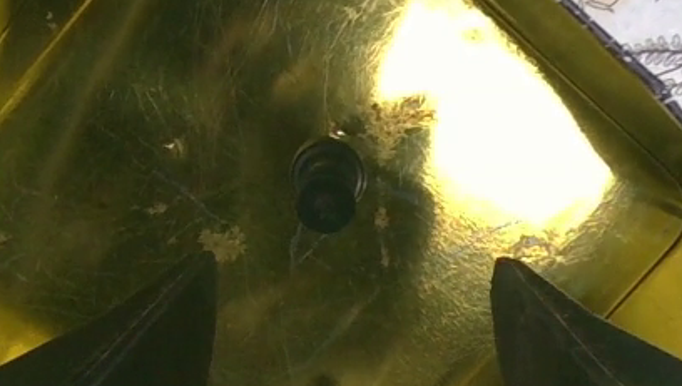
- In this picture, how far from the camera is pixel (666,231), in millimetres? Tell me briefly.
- Pixel (666,231) is at a depth of 192mm.
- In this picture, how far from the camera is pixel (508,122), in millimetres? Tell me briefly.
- Pixel (508,122) is at a depth of 186mm.
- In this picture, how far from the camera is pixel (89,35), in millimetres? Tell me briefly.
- Pixel (89,35) is at a depth of 180mm.
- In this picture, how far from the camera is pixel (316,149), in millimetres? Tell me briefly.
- Pixel (316,149) is at a depth of 179mm.
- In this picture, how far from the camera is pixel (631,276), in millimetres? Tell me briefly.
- Pixel (631,276) is at a depth of 195mm.
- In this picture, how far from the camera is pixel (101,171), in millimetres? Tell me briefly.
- Pixel (101,171) is at a depth of 187mm.
